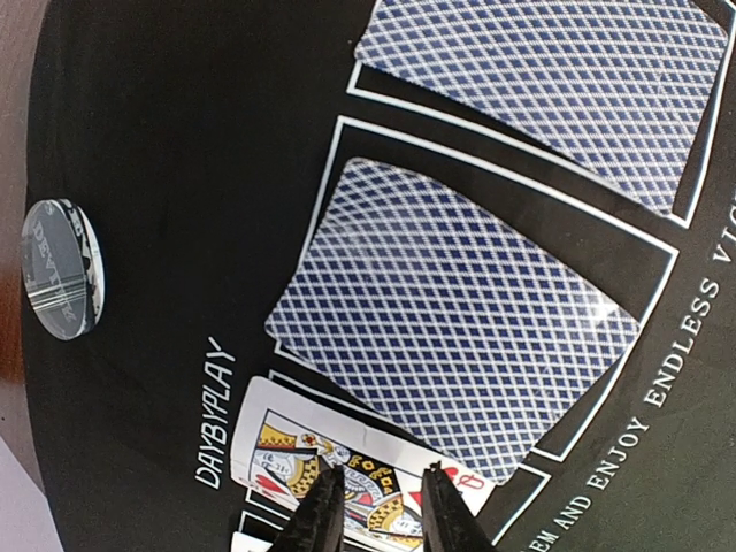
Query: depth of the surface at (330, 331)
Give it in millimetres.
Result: 106 mm
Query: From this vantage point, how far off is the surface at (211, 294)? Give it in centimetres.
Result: 11.2 cm
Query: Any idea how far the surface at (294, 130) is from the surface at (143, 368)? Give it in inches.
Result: 4.2 in
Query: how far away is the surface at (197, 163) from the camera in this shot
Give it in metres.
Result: 0.101 m
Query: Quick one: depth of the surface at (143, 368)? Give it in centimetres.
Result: 12.9 cm
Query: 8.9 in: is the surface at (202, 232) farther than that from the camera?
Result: No
